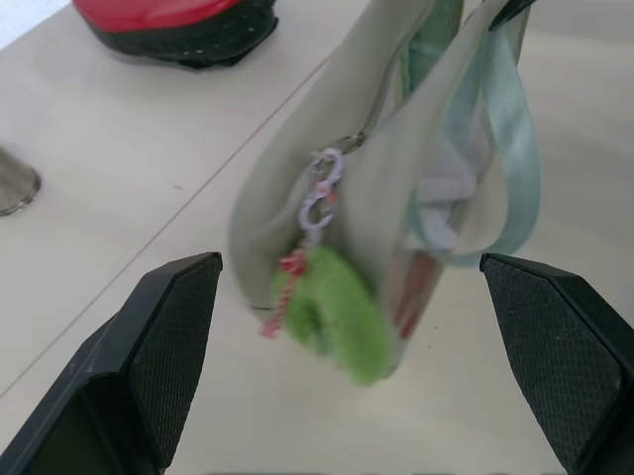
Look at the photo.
How far into the scene is the point at (x=157, y=422), counting from the camera? Tell me briefly. I'd say 0.064 meters.
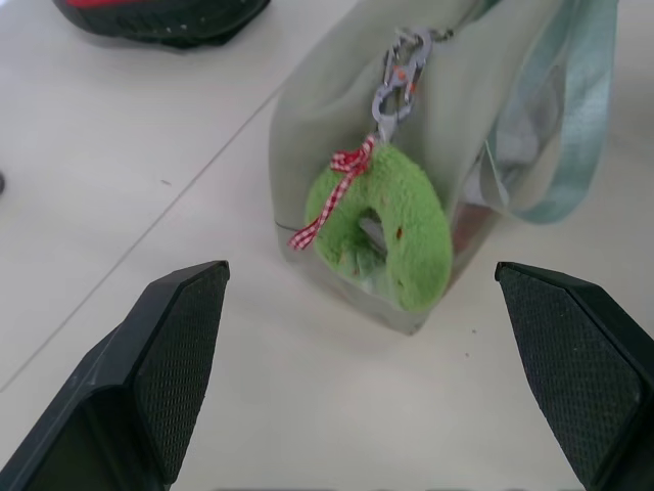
How far into the scene is the green plush keychain at (x=394, y=221), counting from the camera? Tell me briefly. I'd say 0.139 meters.
